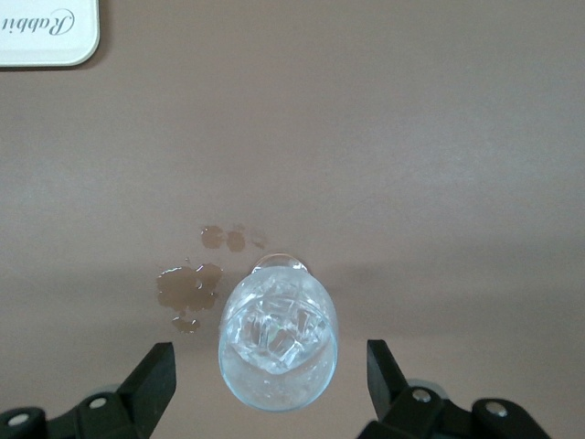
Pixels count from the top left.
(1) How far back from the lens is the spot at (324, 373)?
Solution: 19.3 cm.
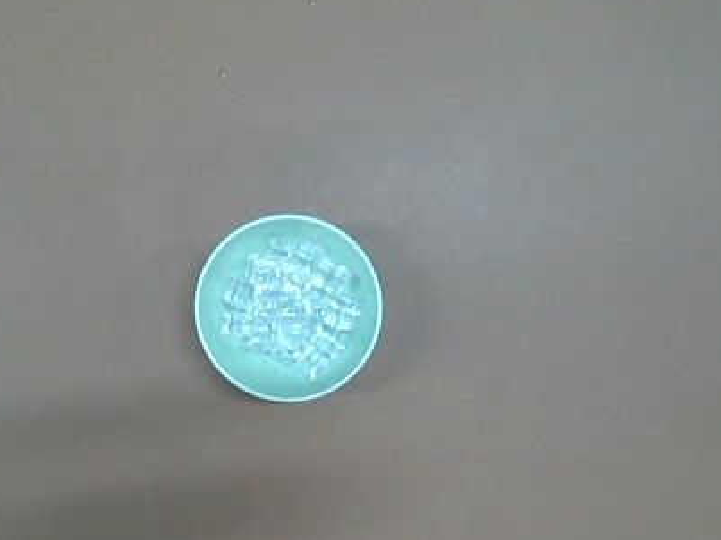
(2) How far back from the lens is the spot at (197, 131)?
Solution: 54.4 cm.
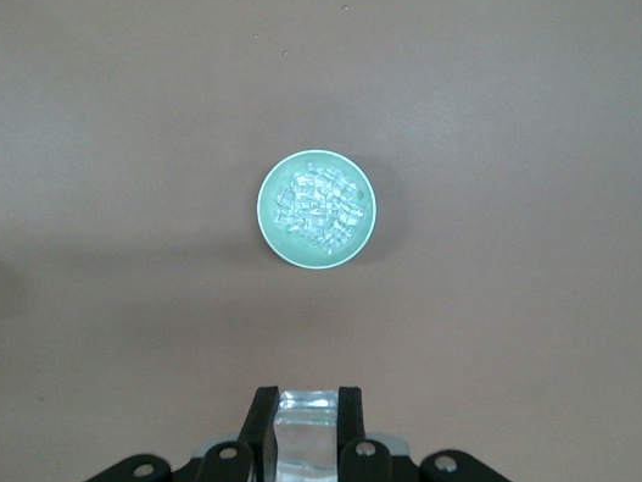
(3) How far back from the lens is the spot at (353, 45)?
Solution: 55.2 cm.
